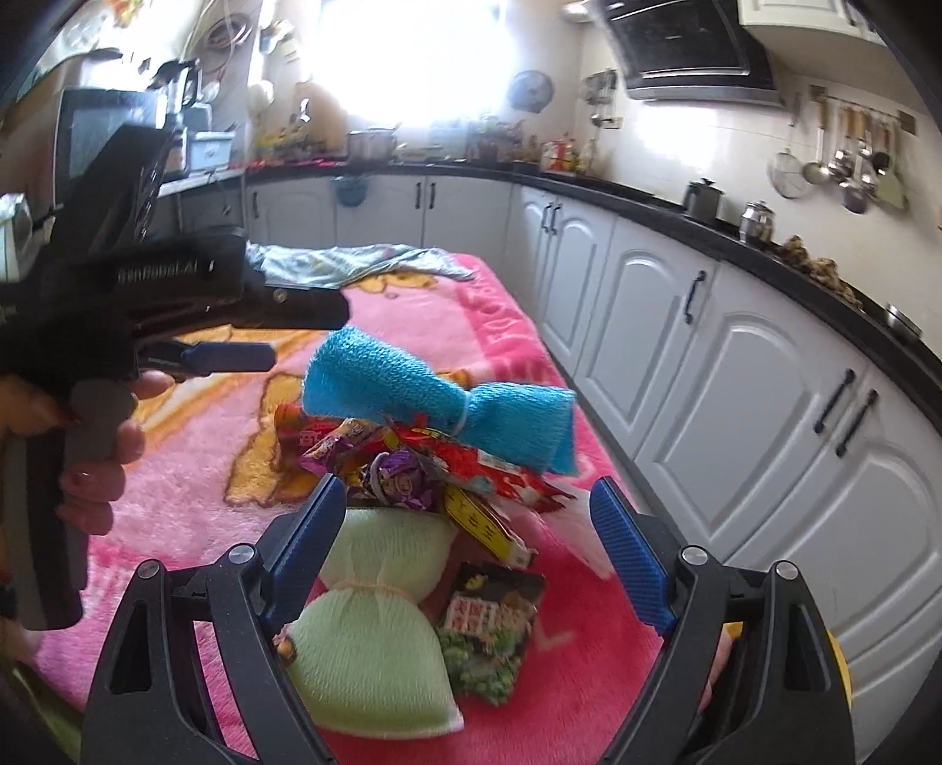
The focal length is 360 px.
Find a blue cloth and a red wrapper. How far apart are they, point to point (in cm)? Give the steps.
Blue cloth: pixel (358, 375), depth ~ 17.7 cm
Red wrapper: pixel (456, 463), depth ~ 17.8 cm
Gap across the image ~ 6.6 cm
Depth gap = 17.8 - 17.7 = 0.1 cm
Straight-line distance = sqrt(gap across the image**2 + depth gap**2) = sqrt(6.6**2 + 0.1**2) = 6.6 cm
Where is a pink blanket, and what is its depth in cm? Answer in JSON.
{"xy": [204, 489], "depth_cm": 20.7}
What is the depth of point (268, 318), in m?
0.115
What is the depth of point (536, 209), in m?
1.383
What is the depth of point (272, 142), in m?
1.450
